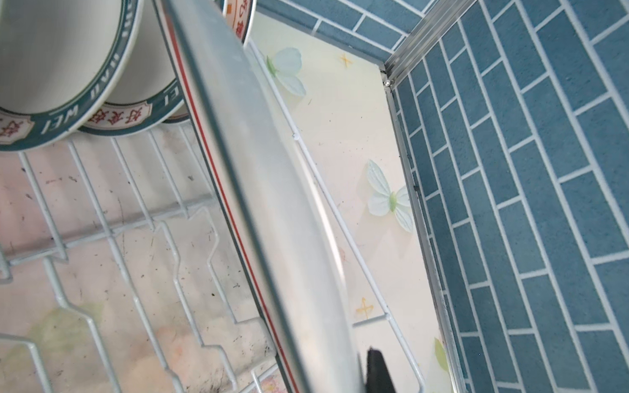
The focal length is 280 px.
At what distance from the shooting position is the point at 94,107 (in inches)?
7.42

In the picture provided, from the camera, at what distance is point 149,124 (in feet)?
0.755

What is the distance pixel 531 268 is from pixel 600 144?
0.513 ft

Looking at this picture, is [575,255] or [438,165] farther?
[438,165]

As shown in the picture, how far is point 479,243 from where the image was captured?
0.401m

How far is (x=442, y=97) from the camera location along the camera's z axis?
482mm

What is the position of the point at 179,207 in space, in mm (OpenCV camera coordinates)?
(-120, 10, 281)

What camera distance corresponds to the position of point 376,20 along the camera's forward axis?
49.4 centimetres

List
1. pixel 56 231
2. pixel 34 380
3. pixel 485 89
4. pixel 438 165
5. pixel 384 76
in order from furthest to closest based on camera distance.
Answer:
pixel 384 76 → pixel 438 165 → pixel 485 89 → pixel 56 231 → pixel 34 380

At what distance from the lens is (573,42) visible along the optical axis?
0.307m

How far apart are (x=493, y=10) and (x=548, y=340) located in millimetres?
441

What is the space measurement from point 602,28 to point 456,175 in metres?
0.236

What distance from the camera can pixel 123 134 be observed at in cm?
23.7

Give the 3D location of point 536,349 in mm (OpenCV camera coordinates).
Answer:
(280, 181, 320)

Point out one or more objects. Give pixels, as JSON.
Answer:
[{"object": "plate", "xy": [266, 183]}]

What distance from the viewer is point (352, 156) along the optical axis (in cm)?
41.3

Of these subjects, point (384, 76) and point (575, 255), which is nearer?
point (575, 255)

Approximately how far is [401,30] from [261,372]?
545 mm
